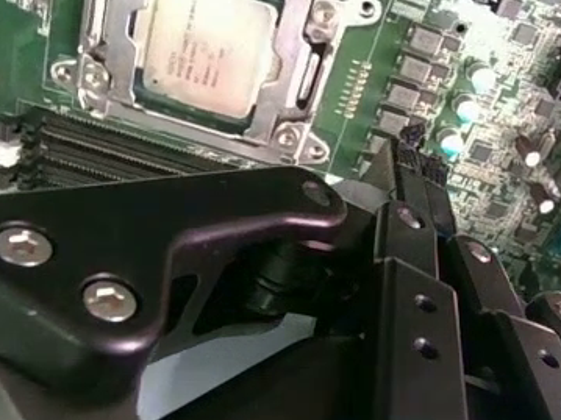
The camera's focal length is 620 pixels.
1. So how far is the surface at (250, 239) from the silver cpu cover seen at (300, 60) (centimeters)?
12.2 cm
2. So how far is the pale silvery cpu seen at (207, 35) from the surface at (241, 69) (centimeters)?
1.6 cm
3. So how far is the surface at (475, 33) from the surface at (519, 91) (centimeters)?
2.7 cm
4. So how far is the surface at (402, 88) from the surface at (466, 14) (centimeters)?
3.2 cm
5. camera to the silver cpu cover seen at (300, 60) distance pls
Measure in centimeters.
21.0 cm
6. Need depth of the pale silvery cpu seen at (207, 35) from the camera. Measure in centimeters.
20.8 cm
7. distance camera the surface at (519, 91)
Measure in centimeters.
21.3 cm
